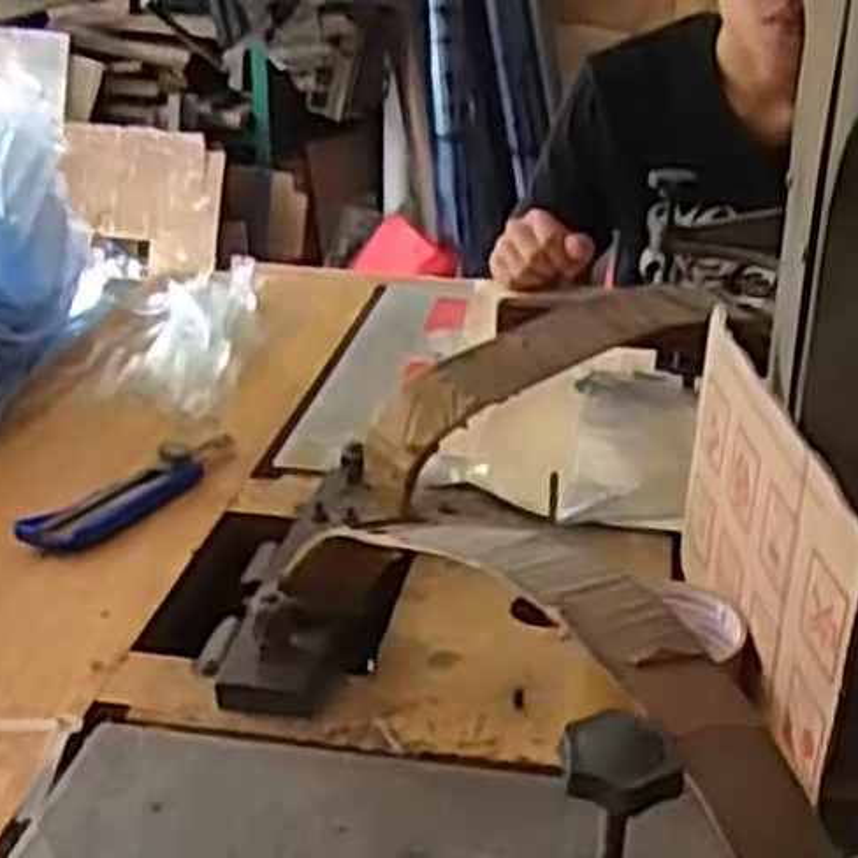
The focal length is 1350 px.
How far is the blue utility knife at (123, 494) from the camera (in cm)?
88.1
